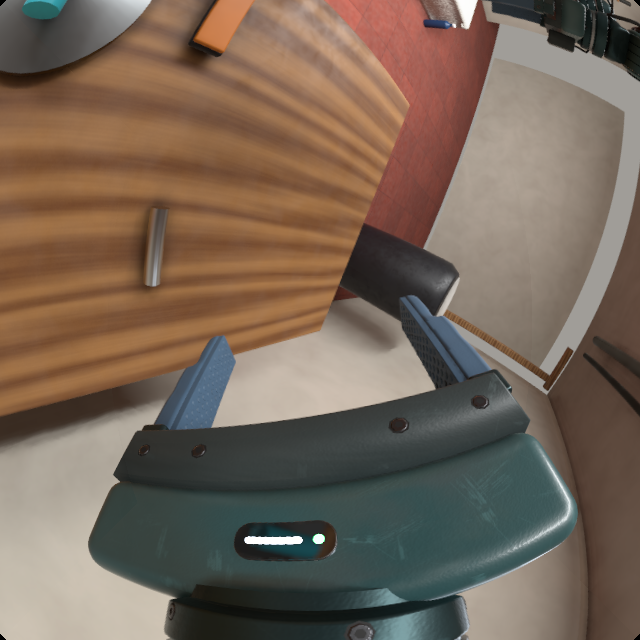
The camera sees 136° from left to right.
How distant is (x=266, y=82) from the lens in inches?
9.33

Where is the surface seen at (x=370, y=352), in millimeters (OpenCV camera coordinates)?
(350, 225, 1840)

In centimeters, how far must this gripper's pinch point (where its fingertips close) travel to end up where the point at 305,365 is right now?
130.0

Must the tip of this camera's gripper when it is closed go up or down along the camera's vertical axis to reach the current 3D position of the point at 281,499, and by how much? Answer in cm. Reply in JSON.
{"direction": "down", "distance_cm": 2.8}

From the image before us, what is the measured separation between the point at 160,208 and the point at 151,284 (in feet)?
0.28

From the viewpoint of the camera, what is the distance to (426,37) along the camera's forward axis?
1.31 meters

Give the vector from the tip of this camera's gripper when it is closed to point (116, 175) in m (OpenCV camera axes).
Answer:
(-0.195, -0.148, 0.032)

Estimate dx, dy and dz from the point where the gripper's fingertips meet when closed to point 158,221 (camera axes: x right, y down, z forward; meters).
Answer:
(-0.163, -0.109, 0.080)

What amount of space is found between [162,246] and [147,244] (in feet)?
0.06

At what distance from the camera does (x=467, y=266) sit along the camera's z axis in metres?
3.75

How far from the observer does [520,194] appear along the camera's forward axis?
3.02 m

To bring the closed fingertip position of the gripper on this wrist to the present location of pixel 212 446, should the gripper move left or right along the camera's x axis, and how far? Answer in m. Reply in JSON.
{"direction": "left", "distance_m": 0.023}

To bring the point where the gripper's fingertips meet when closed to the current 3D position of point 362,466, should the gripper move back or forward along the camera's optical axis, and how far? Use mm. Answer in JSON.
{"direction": "back", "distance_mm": 104}

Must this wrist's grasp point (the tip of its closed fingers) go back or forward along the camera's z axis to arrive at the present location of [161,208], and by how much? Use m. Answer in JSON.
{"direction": "forward", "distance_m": 0.079}

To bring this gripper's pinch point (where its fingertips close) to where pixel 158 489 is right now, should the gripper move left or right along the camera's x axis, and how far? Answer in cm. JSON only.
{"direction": "left", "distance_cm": 3.5}

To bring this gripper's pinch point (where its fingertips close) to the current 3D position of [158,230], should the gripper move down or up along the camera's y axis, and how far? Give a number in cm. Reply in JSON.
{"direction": "up", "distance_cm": 10.1}

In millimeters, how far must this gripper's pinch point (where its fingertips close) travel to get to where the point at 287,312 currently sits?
395

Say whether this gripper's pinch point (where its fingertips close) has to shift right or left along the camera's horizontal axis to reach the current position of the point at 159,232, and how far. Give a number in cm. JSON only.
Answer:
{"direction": "left", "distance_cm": 16.5}

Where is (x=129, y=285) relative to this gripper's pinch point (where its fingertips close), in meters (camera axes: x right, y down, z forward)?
(-0.217, -0.047, 0.106)
